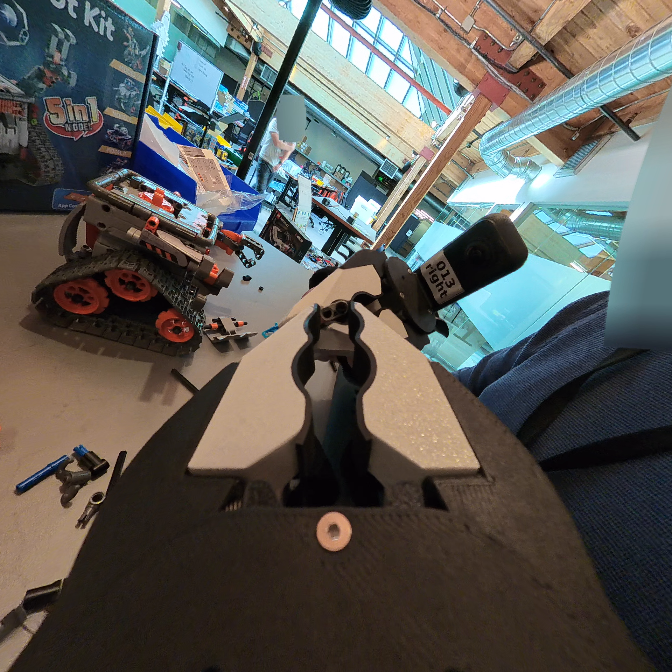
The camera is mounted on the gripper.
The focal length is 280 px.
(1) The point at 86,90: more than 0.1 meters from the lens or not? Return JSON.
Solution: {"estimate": true}
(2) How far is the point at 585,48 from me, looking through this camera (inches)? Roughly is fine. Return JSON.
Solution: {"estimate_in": 102}
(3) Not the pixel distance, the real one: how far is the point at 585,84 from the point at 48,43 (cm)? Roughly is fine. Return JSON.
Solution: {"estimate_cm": 315}
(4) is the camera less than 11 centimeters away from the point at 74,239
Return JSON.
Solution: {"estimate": false}
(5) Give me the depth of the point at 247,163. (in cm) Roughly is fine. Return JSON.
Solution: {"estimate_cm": 143}
